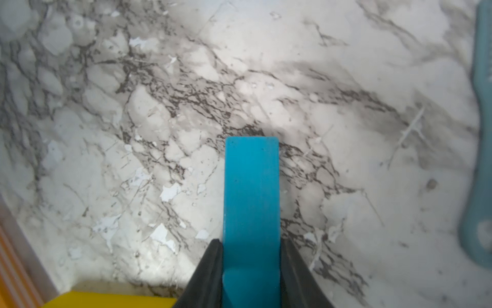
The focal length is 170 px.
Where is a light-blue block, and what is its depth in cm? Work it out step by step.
Pixel: (252, 205)
Edges: (223, 222), (279, 222)
Apparent size = 279 - 223 = 56 px
True size ≈ 2.8 cm
Distance = focal length · true size / apparent size = 170 · 2.8 / 56 = 8.5 cm
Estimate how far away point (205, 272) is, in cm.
7.1
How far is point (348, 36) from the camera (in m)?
0.116
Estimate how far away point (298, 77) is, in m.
0.113
